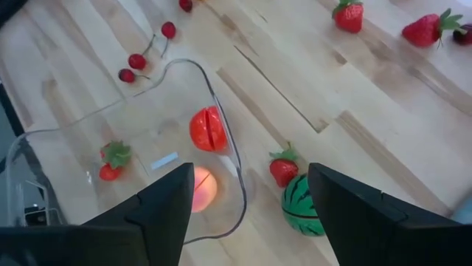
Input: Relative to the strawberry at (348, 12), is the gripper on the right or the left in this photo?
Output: Left.
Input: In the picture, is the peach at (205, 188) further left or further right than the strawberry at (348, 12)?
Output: Left.
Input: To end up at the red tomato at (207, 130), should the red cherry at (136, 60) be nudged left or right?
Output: Right.
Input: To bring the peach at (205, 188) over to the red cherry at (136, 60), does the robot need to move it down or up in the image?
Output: Up.
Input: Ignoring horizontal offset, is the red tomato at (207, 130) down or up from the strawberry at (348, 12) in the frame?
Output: Down.
